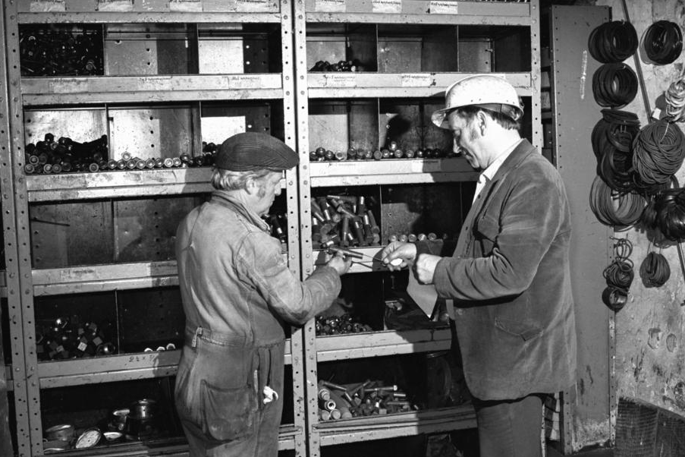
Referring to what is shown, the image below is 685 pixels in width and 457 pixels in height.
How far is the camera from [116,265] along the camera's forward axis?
3380 millimetres

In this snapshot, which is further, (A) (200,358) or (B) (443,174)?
(B) (443,174)

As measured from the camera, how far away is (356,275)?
4055 millimetres

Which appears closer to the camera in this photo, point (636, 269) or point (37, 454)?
point (37, 454)

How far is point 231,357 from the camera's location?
2.65m

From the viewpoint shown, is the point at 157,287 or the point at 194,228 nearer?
the point at 194,228

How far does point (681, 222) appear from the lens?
163 inches

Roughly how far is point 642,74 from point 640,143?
0.59m

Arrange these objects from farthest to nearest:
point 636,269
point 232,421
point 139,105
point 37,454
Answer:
point 636,269 > point 139,105 > point 37,454 > point 232,421

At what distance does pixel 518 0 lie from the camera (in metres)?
3.79

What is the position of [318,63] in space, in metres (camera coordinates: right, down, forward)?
(-0.12, -0.86, 3.99)

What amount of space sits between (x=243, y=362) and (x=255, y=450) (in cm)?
35

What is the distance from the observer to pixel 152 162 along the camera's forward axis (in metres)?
3.48

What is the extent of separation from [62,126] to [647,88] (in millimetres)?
3379

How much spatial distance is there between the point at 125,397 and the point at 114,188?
4.26ft

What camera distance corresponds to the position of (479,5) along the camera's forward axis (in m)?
3.58

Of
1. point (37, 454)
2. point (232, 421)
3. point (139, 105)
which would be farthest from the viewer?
point (139, 105)

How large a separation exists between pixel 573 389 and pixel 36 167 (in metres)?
3.38

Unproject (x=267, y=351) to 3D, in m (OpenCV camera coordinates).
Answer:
(-0.27, 0.45, 2.76)

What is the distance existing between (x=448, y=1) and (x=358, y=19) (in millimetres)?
449

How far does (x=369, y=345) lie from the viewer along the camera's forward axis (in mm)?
3561

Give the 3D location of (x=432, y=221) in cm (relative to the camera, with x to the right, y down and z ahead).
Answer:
(52, -4, 432)

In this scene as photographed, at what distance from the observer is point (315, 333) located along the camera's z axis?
3.50 m
